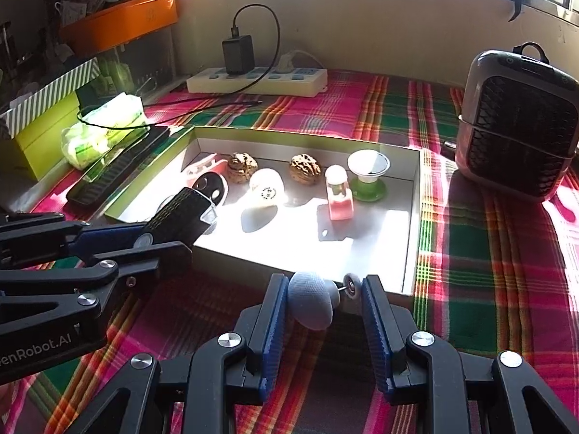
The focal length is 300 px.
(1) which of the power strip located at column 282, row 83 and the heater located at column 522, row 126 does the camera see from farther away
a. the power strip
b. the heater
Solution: a. the power strip
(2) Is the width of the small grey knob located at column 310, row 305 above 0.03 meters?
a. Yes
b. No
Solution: b. No
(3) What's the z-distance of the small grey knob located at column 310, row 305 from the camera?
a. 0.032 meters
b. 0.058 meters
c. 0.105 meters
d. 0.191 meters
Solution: c. 0.105 meters
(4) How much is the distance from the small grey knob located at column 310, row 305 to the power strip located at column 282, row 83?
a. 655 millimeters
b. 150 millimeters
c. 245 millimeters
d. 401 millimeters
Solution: d. 401 millimeters
